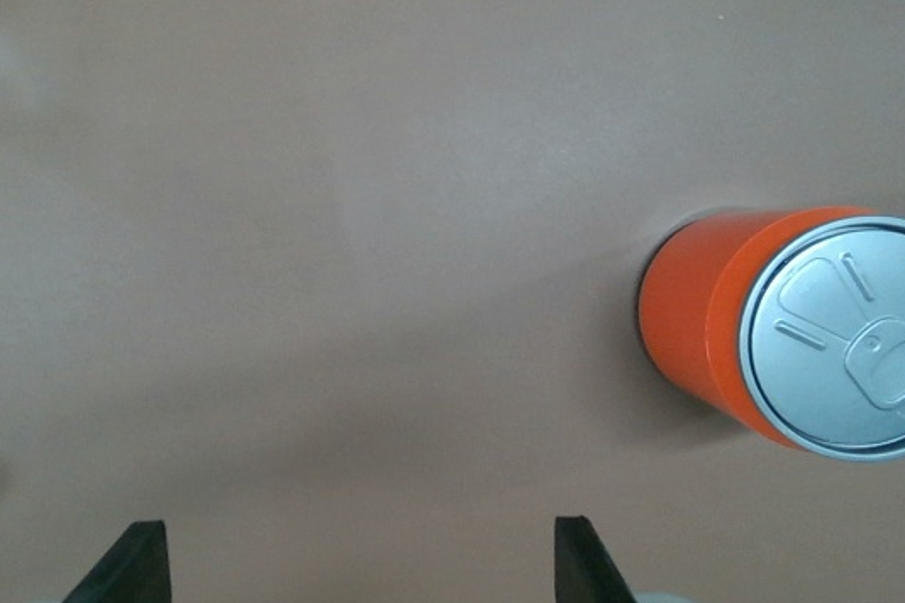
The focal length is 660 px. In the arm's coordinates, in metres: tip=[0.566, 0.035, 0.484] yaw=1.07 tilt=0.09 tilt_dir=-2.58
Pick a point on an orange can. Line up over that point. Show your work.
Orange can: pixel (800, 331)
Spot straight below the gripper: (431, 314)
Error right in the image ≈ 0.253 m
Error up in the image ≈ 0.007 m, after correcting for the viewing angle (in raw pixels, the point is below the landing spot)
Image right, in the arm's axes = (cos(yaw), sin(yaw)) = (cos(1.07), sin(1.07)) = (0.480, 0.877)
Image up, in the arm's axes = (-sin(yaw), cos(yaw)) = (-0.877, 0.480)
Move = error right × image right + error up × image up = 0.253 × (0.480, 0.877) + 0.007 × (-0.877, 0.480) = (0.115, 0.225) m
Goal = tip + move = (0.566, 0.035) + (0.115, 0.225) = (0.681, 0.260) m
Distance to move = √(0.115² + 0.225²) = 0.253 m
Lined up before moving (within 0.02 m)? 0.253 ≥ 0.02, so no
